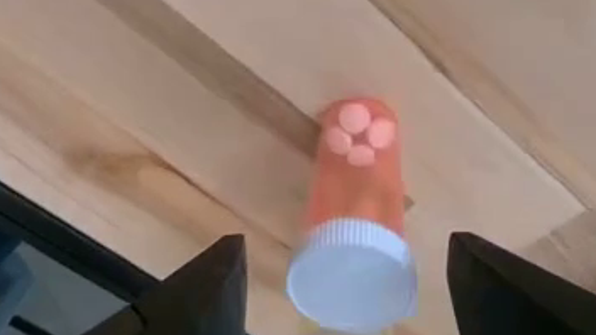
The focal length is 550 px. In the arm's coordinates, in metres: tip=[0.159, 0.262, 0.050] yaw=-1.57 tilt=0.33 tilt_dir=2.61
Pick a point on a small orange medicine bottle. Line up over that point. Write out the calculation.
Small orange medicine bottle: at (351, 281)
Spot straight below the gripper: (357, 251)
Error right in the picture ≈ 0.000 m
Error up in the picture ≈ -0.005 m
Picture right, in the arm's axes = (cos(yaw), sin(yaw)) = (cos(-1.57), sin(-1.57)) = (0.001, -1.000)
Picture up, in the arm's axes = (-sin(yaw), cos(yaw)) = (1.000, 0.001)
Move = error right × picture right + error up × picture up = 0.000 × (0.001, -1.000) + (-0.005) × (1.000, 0.001) = (-0.005, 0.000) m
Goal = tip + move = (0.159, 0.262) + (-0.005, 0.000) = (0.154, 0.262) m
Distance to move = √((-0.005)² + 0.000²) = 0.005 m
Lined up before the move (within 0.02 m)? 0.005 < 0.02, so yes
